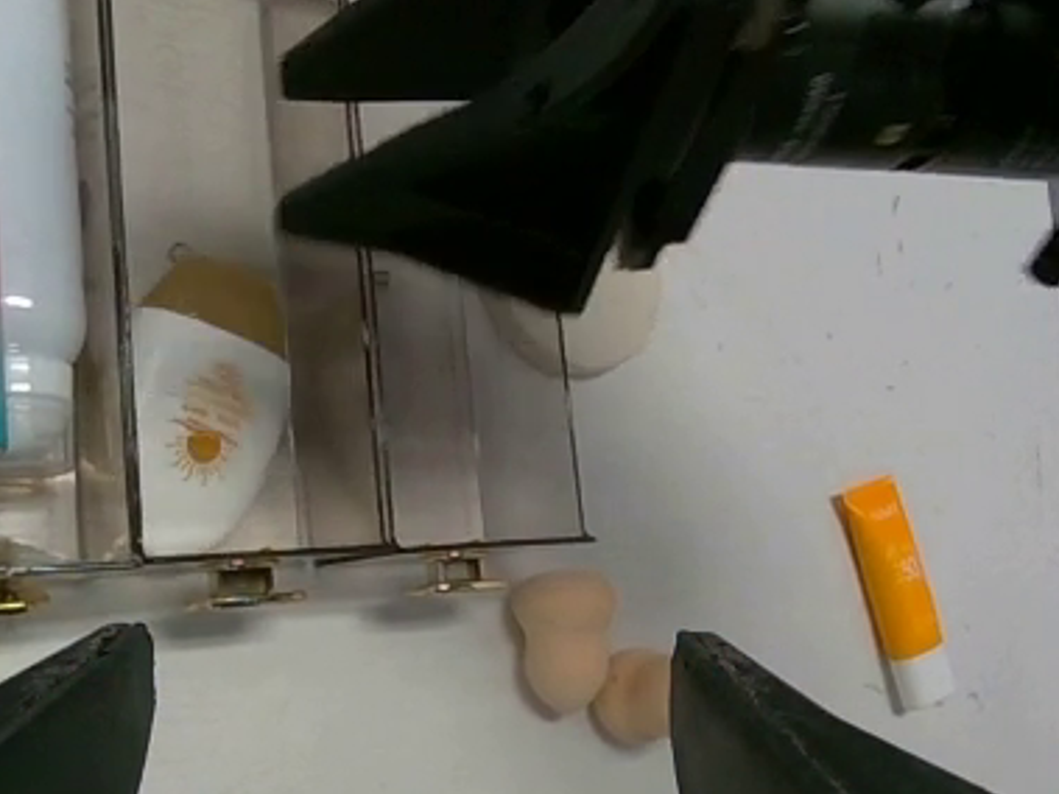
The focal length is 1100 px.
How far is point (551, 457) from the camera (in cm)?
46.2
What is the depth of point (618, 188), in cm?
24.3
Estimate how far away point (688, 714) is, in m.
0.137
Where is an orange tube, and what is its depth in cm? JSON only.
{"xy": [898, 591], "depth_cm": 54.9}
